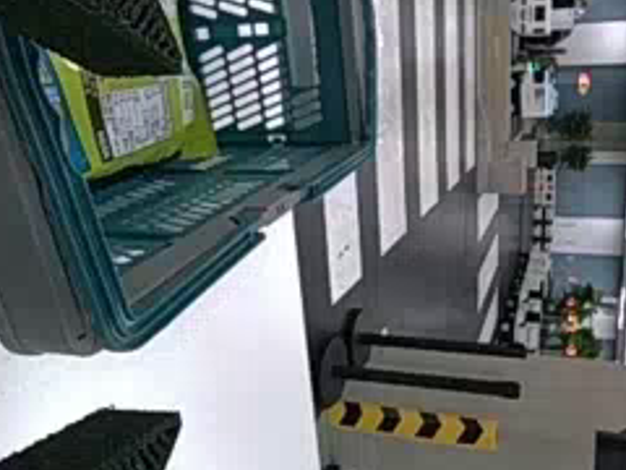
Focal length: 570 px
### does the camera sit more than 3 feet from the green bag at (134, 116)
No

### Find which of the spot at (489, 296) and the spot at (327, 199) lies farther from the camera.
spot at (489, 296)

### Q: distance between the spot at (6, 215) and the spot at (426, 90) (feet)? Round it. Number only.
14

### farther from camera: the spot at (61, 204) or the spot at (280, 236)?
spot at (280, 236)

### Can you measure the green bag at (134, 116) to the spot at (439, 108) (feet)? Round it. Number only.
14

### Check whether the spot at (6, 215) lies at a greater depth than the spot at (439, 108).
No

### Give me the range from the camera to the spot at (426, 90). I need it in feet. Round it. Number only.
14

